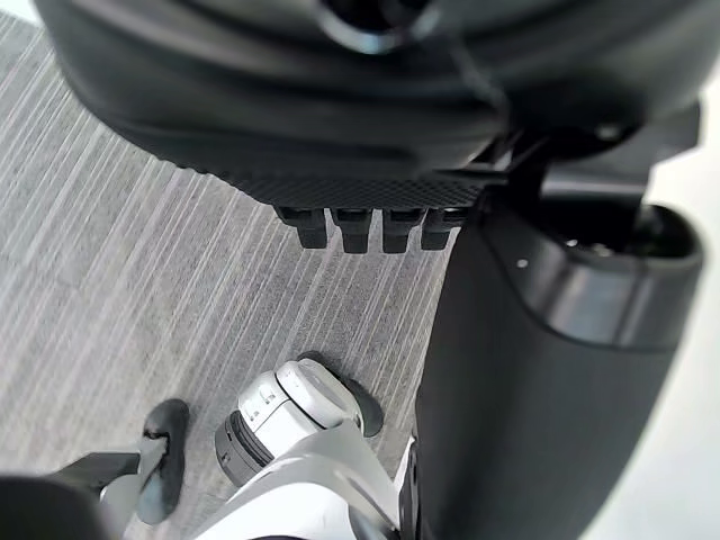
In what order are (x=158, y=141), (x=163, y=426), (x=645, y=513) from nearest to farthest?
(x=158, y=141) < (x=645, y=513) < (x=163, y=426)

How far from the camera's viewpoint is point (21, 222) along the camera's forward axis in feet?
1.96

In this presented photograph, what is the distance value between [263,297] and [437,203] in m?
0.58

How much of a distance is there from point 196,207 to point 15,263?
1.117 ft

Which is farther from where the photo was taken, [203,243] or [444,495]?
[203,243]

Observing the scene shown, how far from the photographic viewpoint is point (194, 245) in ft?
1.98

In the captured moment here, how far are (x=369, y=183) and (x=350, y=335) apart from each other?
56.9 cm

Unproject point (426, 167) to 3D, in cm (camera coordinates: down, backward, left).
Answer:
(-2.2, -6.0, -0.9)

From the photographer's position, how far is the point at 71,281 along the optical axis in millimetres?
578

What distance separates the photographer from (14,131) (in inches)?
23.96

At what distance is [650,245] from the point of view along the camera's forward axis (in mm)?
46

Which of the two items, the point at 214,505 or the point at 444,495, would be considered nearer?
the point at 444,495

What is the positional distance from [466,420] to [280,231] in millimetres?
613

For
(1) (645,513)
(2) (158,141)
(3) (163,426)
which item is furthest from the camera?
(3) (163,426)

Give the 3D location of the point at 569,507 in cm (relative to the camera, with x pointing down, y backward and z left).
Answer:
(3.6, -5.5, -3.2)

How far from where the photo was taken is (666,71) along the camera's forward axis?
0.04m

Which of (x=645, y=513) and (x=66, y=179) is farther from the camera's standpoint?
(x=66, y=179)

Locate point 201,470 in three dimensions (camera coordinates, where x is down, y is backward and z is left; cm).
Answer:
(32.1, -58.9, 30.6)

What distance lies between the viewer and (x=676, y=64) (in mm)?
39

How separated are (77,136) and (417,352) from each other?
762 mm

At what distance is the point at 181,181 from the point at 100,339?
0.31 m

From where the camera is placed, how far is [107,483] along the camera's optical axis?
1.267 feet

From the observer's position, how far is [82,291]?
0.58m
